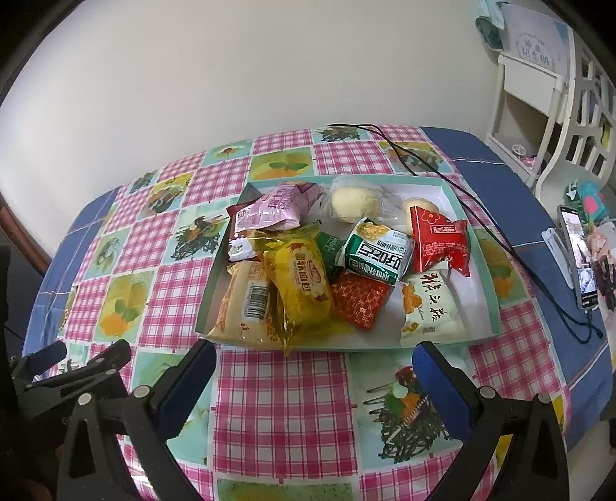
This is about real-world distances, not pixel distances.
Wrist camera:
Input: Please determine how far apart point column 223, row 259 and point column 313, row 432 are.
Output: approximately 0.203 meters
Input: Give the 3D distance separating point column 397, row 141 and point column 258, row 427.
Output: approximately 0.516 meters
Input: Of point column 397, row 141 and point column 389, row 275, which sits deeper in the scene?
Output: point column 397, row 141
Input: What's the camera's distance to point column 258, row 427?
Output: approximately 0.169 meters
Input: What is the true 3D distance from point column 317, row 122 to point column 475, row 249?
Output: approximately 0.436 meters
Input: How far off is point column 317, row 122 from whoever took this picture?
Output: approximately 0.467 meters
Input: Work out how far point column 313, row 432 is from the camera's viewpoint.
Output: approximately 0.163 meters
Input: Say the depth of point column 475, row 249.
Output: approximately 0.223 meters
